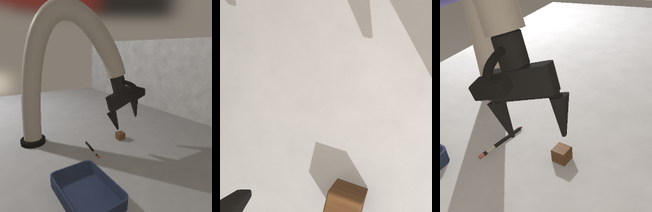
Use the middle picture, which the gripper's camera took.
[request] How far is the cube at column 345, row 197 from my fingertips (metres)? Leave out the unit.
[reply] 0.073
